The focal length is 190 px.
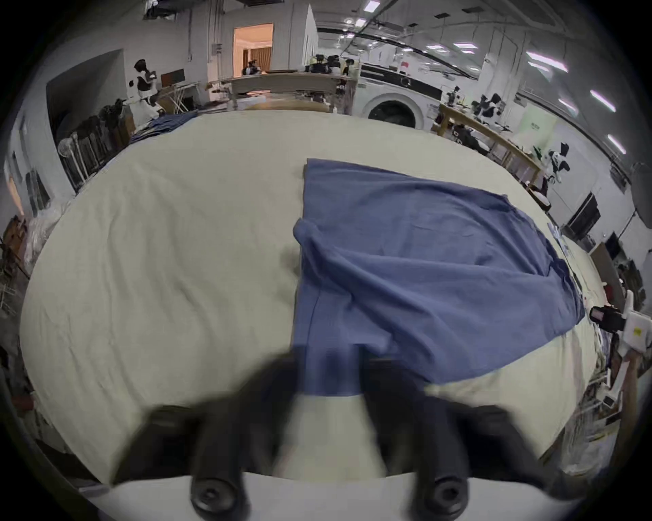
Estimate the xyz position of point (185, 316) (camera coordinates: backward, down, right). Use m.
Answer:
(-0.140, 0.050, -0.128)

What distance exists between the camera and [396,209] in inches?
10.13

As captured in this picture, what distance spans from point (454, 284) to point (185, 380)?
0.278m

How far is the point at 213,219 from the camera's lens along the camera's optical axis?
0.212 metres

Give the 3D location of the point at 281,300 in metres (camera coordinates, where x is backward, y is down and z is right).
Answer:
(-0.165, 0.034, -0.040)

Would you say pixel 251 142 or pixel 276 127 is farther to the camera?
pixel 276 127

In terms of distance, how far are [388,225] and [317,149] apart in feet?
0.843

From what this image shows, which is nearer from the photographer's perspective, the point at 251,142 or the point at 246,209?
the point at 246,209

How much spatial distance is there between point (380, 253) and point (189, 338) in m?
0.205

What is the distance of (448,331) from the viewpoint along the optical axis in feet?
0.506

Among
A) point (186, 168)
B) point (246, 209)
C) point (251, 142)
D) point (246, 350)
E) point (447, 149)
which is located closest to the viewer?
point (246, 350)

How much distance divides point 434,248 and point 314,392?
0.683 ft

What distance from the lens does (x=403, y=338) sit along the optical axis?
151mm

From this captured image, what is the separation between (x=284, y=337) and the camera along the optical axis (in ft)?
0.479

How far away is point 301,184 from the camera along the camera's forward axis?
27.5 cm

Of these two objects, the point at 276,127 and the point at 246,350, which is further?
the point at 276,127

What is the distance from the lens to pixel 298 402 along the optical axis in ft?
0.388

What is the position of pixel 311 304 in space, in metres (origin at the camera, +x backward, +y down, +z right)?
(-0.165, 0.038, -0.013)

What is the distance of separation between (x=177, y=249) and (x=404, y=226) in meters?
0.282

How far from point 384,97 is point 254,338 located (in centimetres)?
138.4

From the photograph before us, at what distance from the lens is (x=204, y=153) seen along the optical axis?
32.7 cm

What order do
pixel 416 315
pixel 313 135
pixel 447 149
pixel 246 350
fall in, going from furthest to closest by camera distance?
pixel 447 149 > pixel 313 135 > pixel 416 315 > pixel 246 350

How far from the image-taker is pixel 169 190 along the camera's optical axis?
0.792 feet
